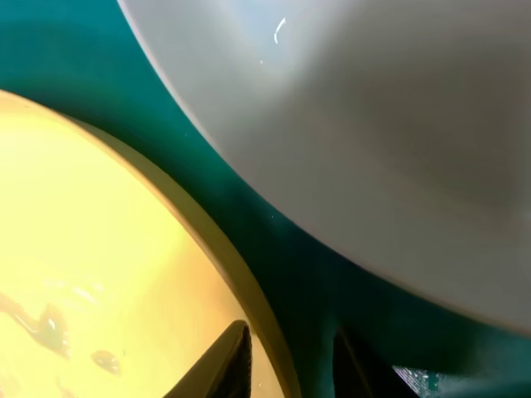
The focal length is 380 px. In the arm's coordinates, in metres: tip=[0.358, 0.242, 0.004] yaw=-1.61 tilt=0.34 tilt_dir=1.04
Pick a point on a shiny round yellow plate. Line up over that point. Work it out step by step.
Shiny round yellow plate: pixel (88, 281)
Going straight down, the gripper lands at: (294, 332)
Error right in the image ≈ -0.065 m
Error up in the image ≈ 0.004 m
Image right, in the arm's axes = (cos(yaw), sin(yaw)) = (cos(-1.61), sin(-1.61)) = (-0.039, -0.999)
Image up, in the arm's axes = (-sin(yaw), cos(yaw)) = (0.999, -0.039)
Move = error right * image right + error up * image up = -0.065 * (-0.039, -0.999) + 0.004 * (0.999, -0.039) = (0.007, 0.065) m
Target = tip + move = (0.358, 0.242) + (0.007, 0.065) = (0.365, 0.307) m
Distance to move = sqrt(0.007^2 + 0.065^2) = 0.065 m
Already lined up (within 0.02 m)? 0.065 >= 0.02, so no
